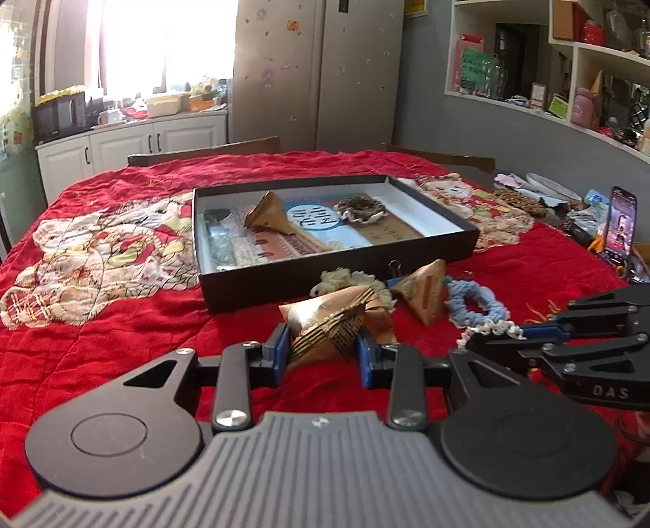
Prompt: Determine the distance from point <182, 329> to point <282, 55>. (in inches) Use a full sentence.
Response: Between point <182, 329> and point <282, 55>, the distance is 58 inches.

Prompt: Which object has the greater depth, point <298, 145> or point <246, 75>? Use a full sentence.
Response: Of point <298, 145> and point <246, 75>, the one farther from the camera is point <298, 145>.

Prompt: Which is further into the scene, point <273, 291> or point <282, 55>? Use a full sentence.
Response: Checking point <273, 291> against point <282, 55>, the farther from the camera turns out to be point <282, 55>.

Prompt: how far between point <298, 275> and point <246, 75>
(in inches) Use a full sentence.
Response: As the crow flies, point <298, 275> to point <246, 75> is 54 inches.

Prompt: What's the distance from my viewpoint to point <276, 289>, in inches? Use a full sentence.
Response: Point <276, 289> has a depth from the camera of 10 inches.

Prompt: How far are point <298, 145> and point <273, 291> from each other, in inches? Use a full sentence.
Response: A string stretched from point <298, 145> to point <273, 291> would measure 55 inches.

Prompt: Quick one: depth of point <298, 275>, in inches? Use a full sentence.
Response: The estimated depth of point <298, 275> from the camera is 10 inches.

